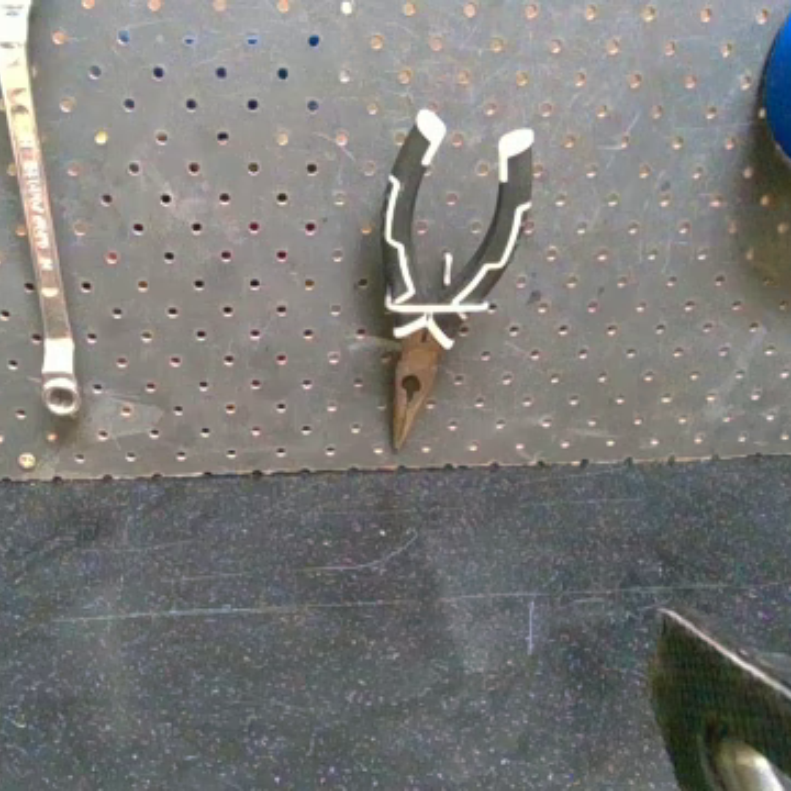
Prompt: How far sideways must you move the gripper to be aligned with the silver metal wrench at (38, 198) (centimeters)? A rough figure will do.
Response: Left: 12 cm

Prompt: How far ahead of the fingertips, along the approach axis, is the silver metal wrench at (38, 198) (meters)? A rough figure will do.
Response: About 0.23 m

